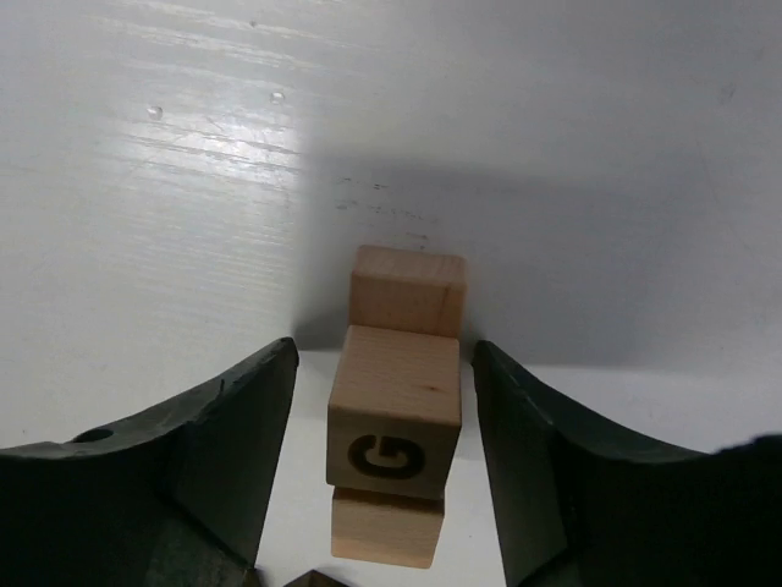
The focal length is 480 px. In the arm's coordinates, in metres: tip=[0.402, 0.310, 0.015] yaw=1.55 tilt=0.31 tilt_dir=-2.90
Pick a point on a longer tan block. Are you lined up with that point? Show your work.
Longer tan block: pixel (375, 526)
Going straight down, the gripper lands at: (383, 350)
Gap right in the image ~ 0.003 m
Gap up in the image ~ -0.026 m
Image right, in the arm's axes = (cos(yaw), sin(yaw)) = (cos(1.55), sin(1.55)) = (0.021, 1.000)
Image up, in the arm's axes = (-sin(yaw), cos(yaw)) = (-1.000, 0.021)
Move = gap right * image right + gap up * image up = 0.003 * (0.021, 1.000) + (-0.026) * (-1.000, 0.021) = (0.026, 0.002) m
Target = tip + move = (0.402, 0.310) + (0.026, 0.002) = (0.428, 0.312) m
Distance to move = sqrt(0.026**2 + 0.002**2) = 0.026 m
Lined up (within 0.02 m)? 0.026 >= 0.02, so no
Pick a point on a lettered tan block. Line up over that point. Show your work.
Lettered tan block: pixel (395, 404)
Going straight down, the gripper lands at: (383, 350)
Gap right in the image ~ 0.008 m
Gap up in the image ~ 0.015 m (measured in the arm's xy plane; from this camera angle, the point appears below the landing spot)
Image right, in the arm's axes = (cos(yaw), sin(yaw)) = (cos(1.55), sin(1.55)) = (0.021, 1.000)
Image up, in the arm's axes = (-sin(yaw), cos(yaw)) = (-1.000, 0.021)
Move = gap right * image right + gap up * image up = 0.008 * (0.021, 1.000) + 0.015 * (-1.000, 0.021) = (-0.015, 0.008) m
Target = tip + move = (0.402, 0.310) + (-0.015, 0.008) = (0.387, 0.318) m
Distance to move = sqrt((-0.015)**2 + 0.008**2) = 0.017 m
Lined up to begin with (within 0.02 m)? 0.017 < 0.02, so yes
